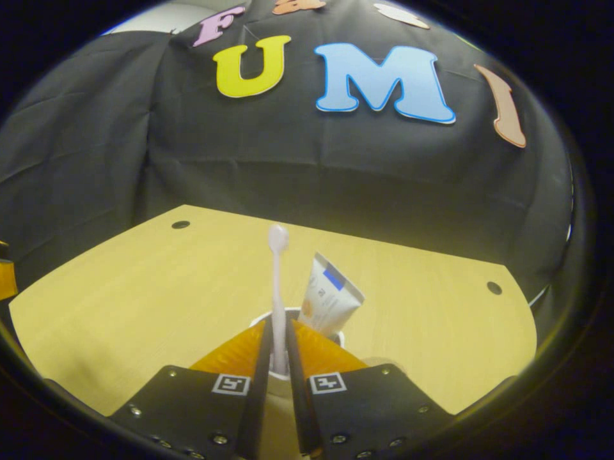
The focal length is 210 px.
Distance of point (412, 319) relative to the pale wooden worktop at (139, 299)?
~19 inches.
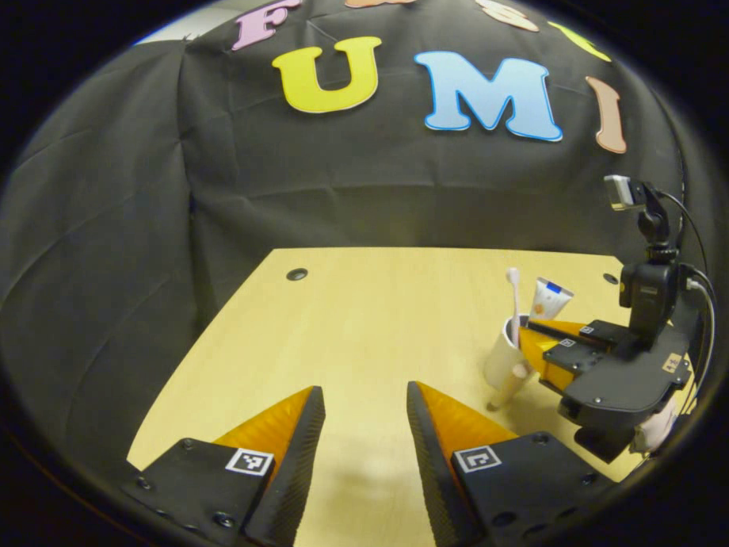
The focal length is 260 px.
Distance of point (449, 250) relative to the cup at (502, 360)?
~18 inches.
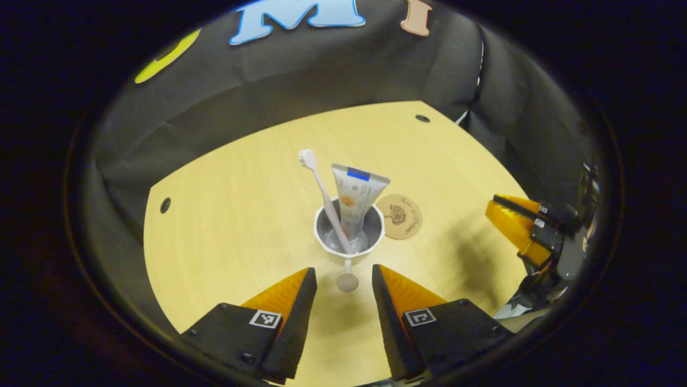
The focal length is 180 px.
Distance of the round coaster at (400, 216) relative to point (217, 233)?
~14 inches.
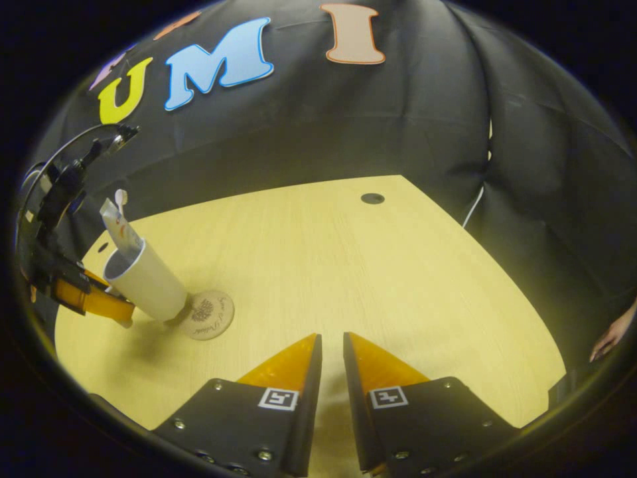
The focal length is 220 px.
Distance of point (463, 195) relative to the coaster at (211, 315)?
~30 inches.
